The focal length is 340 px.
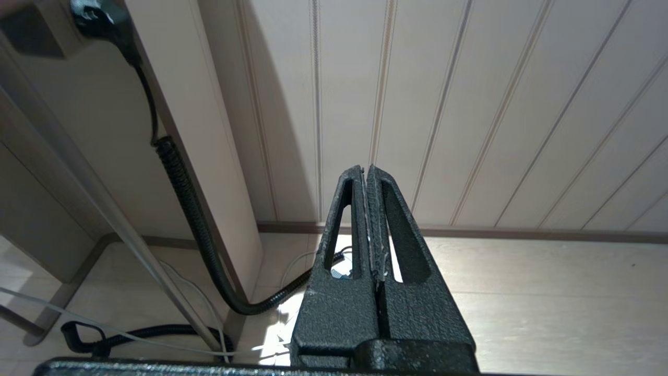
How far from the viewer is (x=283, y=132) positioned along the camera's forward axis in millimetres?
747

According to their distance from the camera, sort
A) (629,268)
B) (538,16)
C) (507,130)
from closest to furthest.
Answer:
1. (538,16)
2. (507,130)
3. (629,268)

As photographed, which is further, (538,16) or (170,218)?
(170,218)

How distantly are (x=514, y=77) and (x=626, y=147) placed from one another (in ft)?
0.927

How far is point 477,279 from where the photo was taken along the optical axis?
0.880 m

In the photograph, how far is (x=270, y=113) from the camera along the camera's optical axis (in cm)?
70.9

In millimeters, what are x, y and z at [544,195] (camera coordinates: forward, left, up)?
(774, -479, -19)

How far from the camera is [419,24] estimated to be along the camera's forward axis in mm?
538

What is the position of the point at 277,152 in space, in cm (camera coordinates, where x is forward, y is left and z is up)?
(79.5, 13.6, 8.1)

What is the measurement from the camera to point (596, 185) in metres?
0.727

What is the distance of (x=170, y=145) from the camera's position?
0.428 metres

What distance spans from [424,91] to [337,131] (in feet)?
0.653

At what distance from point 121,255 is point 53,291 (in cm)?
17.5

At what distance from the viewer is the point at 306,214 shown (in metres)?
0.974

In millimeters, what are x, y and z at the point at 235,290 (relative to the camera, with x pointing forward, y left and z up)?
(752, 224, -230)

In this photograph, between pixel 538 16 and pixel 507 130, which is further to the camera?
pixel 507 130

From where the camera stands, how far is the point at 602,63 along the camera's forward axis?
53.6 cm

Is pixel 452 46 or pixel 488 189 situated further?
pixel 488 189

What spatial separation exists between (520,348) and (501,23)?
2.265ft

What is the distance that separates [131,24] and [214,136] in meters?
0.261

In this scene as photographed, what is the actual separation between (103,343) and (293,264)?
1.562 ft

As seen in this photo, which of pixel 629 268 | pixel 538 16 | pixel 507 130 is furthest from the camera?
pixel 629 268

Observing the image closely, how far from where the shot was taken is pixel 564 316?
2.655 ft
